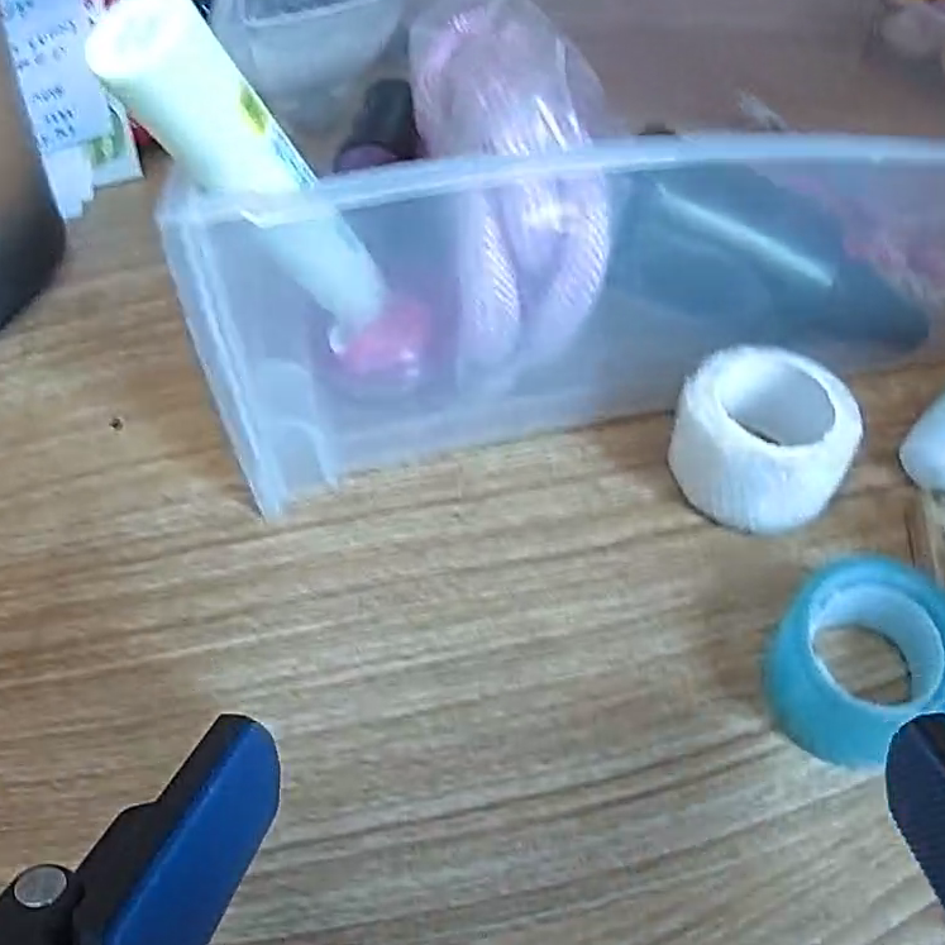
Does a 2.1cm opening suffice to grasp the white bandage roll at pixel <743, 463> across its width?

nope

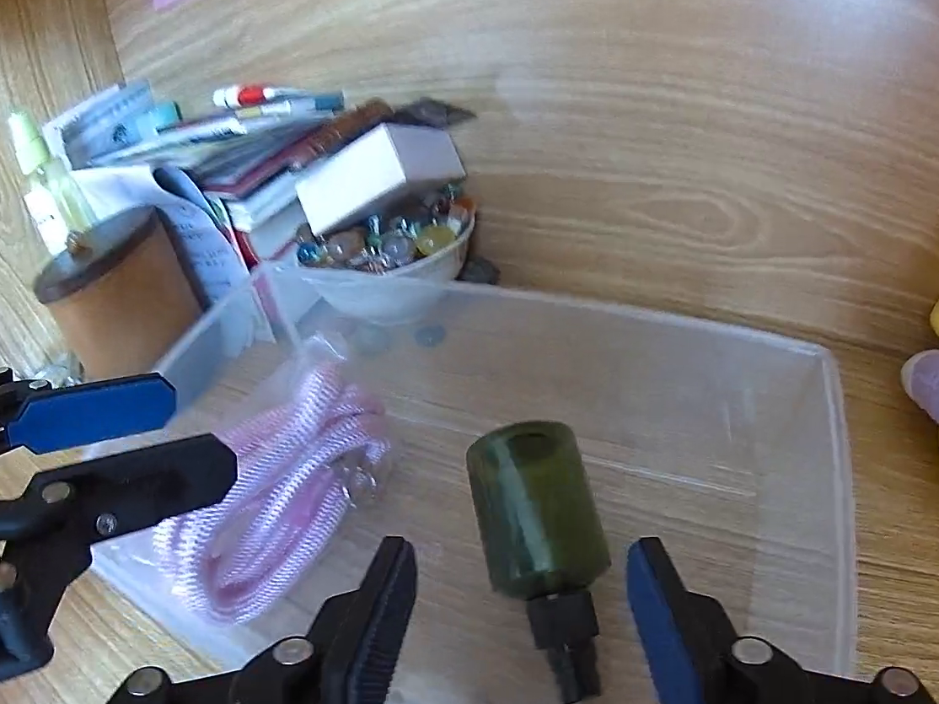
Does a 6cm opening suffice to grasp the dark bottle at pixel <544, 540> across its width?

yep

